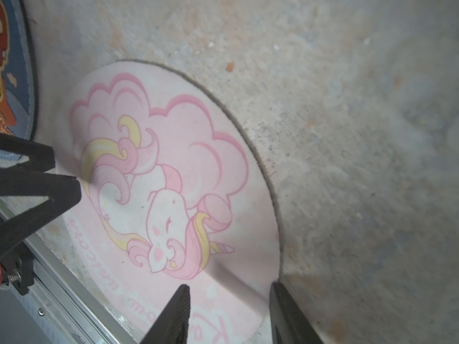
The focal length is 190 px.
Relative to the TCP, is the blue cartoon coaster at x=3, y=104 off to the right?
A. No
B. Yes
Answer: A. No
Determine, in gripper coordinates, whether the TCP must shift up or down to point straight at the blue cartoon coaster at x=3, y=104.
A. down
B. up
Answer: B. up
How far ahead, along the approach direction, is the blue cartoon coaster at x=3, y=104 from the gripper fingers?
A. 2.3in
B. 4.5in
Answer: B. 4.5in
